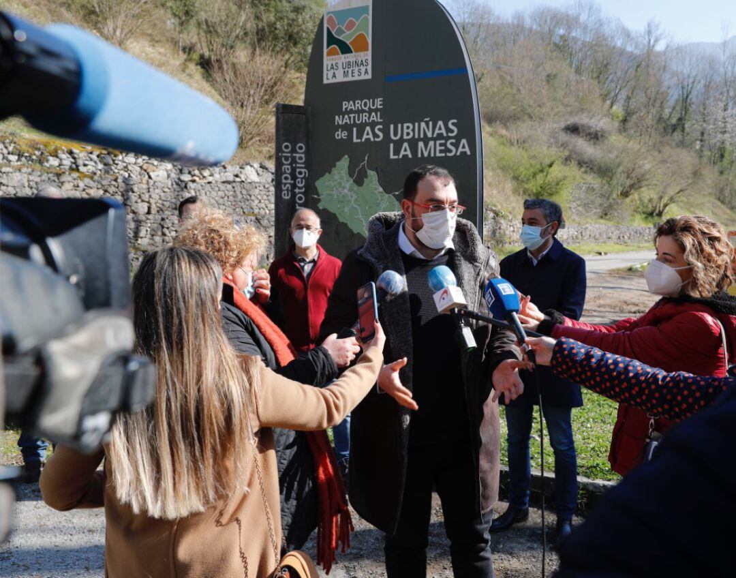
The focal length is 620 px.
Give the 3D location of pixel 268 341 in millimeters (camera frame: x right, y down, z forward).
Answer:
(-401, 209, 2488)

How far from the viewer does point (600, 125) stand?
52.6m

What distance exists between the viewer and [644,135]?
180 feet

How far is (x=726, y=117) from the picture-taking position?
5850 cm

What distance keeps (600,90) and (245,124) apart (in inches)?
1843

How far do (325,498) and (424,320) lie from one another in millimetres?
852

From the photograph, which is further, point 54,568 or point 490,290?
point 54,568

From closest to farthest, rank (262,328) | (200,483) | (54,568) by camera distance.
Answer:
(200,483) < (262,328) < (54,568)

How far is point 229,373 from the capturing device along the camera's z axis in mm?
1710

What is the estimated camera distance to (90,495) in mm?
1854

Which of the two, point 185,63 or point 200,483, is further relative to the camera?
point 185,63

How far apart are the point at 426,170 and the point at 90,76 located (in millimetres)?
2414

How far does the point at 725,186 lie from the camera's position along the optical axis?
53.5m

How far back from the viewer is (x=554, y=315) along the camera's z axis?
3043 millimetres

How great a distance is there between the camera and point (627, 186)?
147 feet

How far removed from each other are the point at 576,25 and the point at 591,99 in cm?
1117

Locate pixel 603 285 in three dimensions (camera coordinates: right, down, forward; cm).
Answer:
(667, -9, 1755)

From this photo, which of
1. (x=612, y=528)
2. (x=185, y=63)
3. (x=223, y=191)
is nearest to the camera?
(x=612, y=528)

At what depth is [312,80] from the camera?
4742mm

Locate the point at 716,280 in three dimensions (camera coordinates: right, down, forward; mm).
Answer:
(1461, -36, 2598)

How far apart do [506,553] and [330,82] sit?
11.3ft

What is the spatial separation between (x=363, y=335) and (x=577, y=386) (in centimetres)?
217

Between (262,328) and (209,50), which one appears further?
(209,50)
